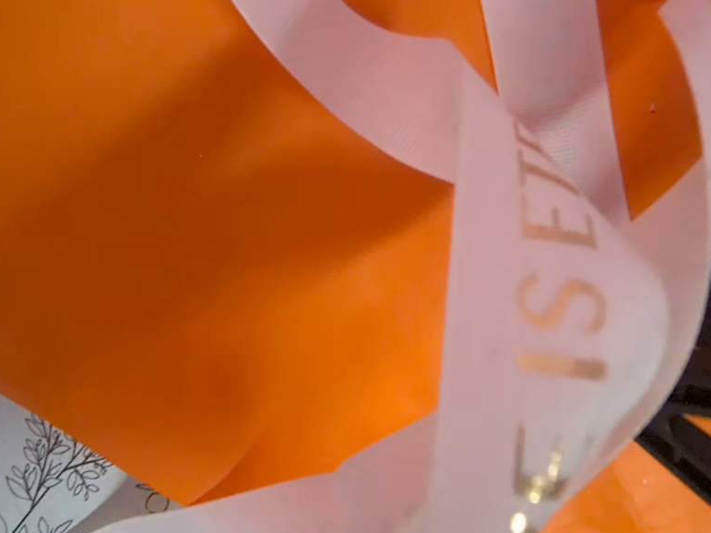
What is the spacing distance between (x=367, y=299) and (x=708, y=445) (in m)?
0.07

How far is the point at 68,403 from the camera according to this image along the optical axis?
139 mm

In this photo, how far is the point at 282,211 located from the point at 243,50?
32 millimetres

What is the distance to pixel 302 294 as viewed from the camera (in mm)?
137

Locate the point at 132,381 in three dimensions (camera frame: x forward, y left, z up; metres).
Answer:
(0.139, 0.048, -0.023)

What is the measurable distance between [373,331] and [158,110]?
6.3 centimetres

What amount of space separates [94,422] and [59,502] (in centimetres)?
4.6

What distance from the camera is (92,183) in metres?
0.13

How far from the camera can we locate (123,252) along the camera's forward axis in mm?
131

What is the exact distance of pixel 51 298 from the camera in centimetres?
13.3

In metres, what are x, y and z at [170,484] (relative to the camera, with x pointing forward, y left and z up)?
(0.147, 0.041, -0.046)

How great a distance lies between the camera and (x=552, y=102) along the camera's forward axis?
13.6 cm

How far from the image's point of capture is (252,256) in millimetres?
134

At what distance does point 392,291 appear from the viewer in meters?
0.14

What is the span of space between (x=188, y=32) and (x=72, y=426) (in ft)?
0.27

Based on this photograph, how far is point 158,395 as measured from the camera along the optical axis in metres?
0.14

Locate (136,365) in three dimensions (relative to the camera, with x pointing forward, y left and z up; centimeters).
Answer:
(13.8, 4.7, -1.9)

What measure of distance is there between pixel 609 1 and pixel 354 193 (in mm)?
70

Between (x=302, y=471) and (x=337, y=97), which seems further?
(x=302, y=471)
